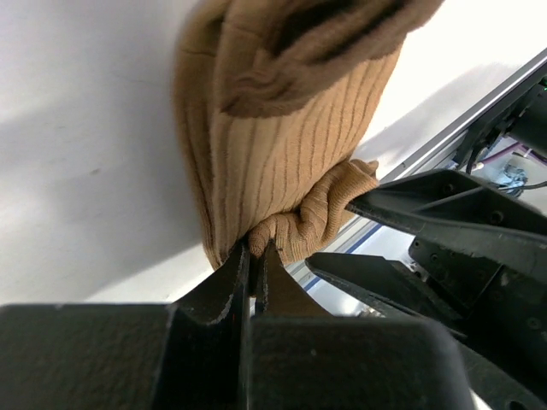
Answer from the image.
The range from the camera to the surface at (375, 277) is 178 mm.
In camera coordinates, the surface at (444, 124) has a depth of 269 mm.
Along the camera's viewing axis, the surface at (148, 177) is 106 mm out.
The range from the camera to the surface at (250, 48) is 90 mm.
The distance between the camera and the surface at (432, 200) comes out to 175 mm.
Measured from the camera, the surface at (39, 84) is 70 mm away.
